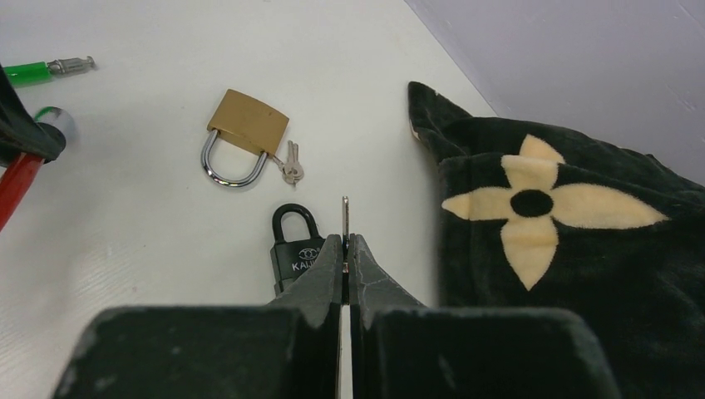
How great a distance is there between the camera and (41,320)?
0.234 m

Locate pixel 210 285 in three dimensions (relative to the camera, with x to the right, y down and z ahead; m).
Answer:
(-0.113, 0.068, 0.289)

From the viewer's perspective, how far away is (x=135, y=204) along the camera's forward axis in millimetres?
287

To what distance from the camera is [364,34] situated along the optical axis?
510 mm

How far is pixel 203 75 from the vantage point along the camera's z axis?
0.364m

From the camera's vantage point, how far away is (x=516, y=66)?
0.562 meters

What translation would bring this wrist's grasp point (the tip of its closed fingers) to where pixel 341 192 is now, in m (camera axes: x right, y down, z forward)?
(-0.008, -0.026, 0.234)

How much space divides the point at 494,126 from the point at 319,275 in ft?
1.203

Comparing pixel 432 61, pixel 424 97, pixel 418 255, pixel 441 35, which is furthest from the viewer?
pixel 441 35

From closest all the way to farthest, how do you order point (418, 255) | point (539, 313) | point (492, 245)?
point (539, 313), point (492, 245), point (418, 255)

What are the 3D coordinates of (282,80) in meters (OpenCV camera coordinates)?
(-0.078, -0.137, 0.408)

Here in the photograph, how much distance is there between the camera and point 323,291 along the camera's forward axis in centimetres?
8.6

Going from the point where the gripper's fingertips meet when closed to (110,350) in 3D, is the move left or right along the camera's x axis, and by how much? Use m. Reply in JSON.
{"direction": "left", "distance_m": 0.020}

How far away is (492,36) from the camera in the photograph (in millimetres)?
564

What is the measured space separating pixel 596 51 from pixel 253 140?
476mm

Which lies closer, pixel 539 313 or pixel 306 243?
pixel 539 313

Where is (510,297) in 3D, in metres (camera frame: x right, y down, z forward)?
(0.135, 0.082, 0.303)

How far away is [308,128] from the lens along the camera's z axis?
1.305 feet

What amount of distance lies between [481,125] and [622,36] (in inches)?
9.39

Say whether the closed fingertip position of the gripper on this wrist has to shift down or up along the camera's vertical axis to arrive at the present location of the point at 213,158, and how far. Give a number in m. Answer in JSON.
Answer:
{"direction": "up", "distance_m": 0.056}

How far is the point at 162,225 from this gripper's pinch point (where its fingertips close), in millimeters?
206

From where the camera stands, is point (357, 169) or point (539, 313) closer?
point (539, 313)

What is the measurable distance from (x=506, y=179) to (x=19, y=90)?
0.422 m

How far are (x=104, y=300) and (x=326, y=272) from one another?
0.766 ft

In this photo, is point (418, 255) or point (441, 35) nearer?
point (418, 255)

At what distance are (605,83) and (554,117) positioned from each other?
0.264 ft

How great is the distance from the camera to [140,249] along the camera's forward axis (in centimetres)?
27.7
